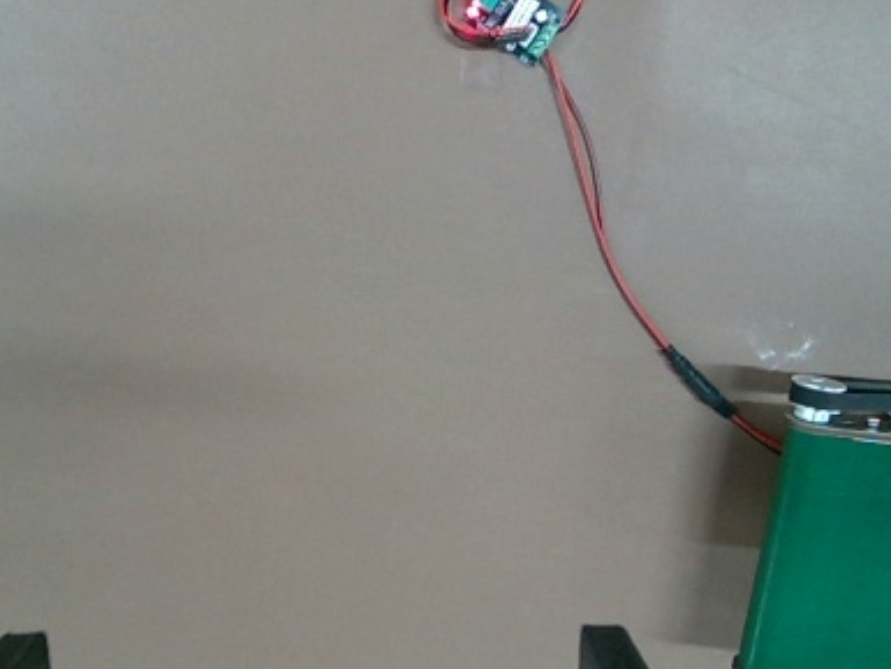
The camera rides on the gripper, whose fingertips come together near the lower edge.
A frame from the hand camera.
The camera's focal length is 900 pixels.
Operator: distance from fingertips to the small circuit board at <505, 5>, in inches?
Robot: approximately 16.5 inches
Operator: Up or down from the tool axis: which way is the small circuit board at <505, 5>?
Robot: up
